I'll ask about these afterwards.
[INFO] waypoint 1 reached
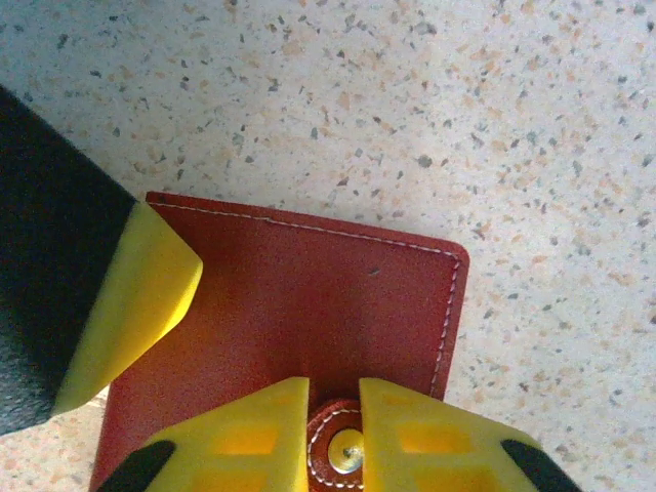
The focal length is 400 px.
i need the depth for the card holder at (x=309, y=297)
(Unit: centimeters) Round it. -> 11
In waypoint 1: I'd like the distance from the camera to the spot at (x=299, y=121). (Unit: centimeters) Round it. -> 11
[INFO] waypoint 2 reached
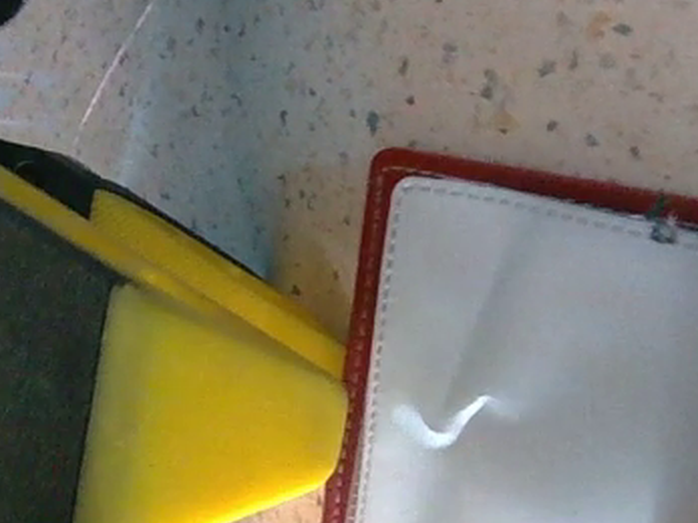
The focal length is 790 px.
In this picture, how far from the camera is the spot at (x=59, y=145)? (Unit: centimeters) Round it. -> 26
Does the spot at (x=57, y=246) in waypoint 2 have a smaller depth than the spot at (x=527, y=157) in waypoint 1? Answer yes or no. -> yes
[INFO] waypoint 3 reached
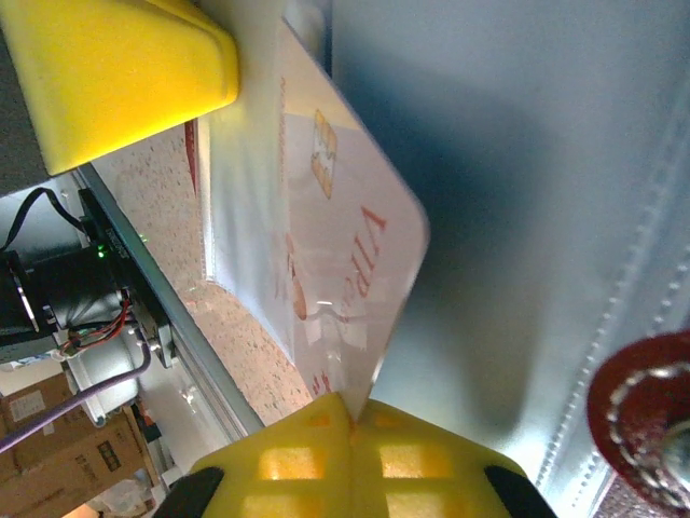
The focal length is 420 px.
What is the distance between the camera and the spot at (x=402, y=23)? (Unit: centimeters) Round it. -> 7
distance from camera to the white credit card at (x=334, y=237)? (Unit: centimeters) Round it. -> 7
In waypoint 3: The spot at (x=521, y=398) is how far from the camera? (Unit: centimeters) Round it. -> 8
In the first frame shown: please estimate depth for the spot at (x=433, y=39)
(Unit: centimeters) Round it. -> 11
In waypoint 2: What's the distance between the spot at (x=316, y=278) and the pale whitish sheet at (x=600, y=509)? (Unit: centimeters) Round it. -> 7
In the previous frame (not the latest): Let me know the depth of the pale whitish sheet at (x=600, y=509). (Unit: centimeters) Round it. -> 11
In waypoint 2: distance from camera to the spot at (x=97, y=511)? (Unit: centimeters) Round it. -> 9
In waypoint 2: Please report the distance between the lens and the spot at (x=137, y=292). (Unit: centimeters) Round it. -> 9
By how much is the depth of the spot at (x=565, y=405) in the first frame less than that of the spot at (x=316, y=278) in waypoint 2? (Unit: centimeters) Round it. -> 5
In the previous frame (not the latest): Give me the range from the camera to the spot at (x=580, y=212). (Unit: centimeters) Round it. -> 11
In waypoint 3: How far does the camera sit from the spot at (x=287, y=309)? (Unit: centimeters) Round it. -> 11
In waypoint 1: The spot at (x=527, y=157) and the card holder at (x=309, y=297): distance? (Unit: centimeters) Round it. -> 7
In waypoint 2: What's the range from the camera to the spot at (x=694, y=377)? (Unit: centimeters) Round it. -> 10
